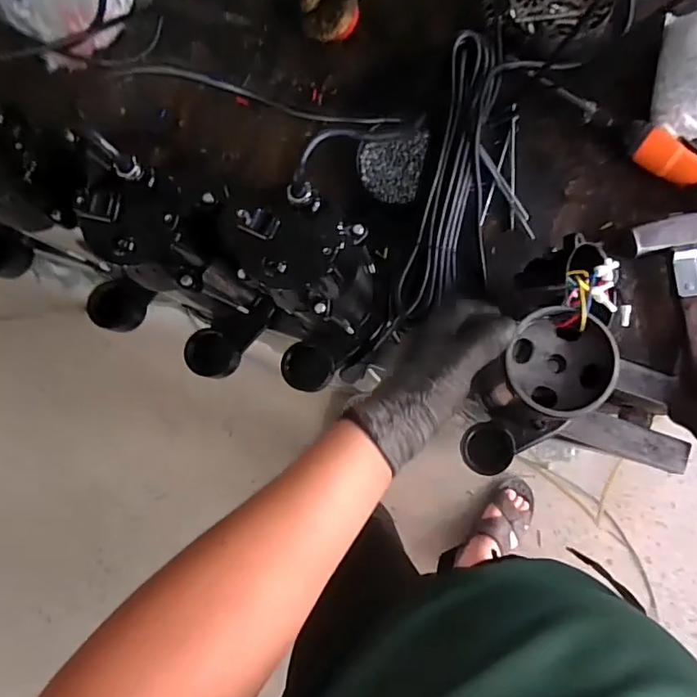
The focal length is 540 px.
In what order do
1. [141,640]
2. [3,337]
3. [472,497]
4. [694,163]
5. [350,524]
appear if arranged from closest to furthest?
[141,640]
[350,524]
[694,163]
[472,497]
[3,337]

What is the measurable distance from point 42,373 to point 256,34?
1704 millimetres

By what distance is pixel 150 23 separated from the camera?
2.430ft

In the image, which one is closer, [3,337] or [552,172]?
[552,172]

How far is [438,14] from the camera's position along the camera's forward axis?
709 millimetres

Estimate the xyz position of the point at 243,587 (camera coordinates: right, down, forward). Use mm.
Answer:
(-59, 137, 313)

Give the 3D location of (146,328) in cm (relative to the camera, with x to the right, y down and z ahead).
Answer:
(-49.9, -4.9, 140.2)

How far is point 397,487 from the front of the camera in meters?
1.377

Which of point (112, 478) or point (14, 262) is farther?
point (112, 478)

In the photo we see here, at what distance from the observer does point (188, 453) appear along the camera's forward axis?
1.473 m

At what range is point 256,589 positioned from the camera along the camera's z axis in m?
0.317

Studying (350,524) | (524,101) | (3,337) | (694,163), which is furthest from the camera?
(3,337)

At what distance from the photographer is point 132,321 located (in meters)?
0.661

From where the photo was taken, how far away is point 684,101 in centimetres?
57.0

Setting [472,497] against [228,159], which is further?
[472,497]

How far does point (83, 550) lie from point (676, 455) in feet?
4.851

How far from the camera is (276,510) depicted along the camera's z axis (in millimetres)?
340

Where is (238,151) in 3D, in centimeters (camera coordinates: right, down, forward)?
(-13.5, -24.7, 69.5)

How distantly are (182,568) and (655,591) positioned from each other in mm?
1376

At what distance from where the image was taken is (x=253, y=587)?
1.037ft

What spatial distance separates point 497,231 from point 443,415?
1.098 feet

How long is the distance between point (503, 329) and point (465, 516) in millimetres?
1059

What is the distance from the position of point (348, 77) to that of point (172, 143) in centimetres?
23.6
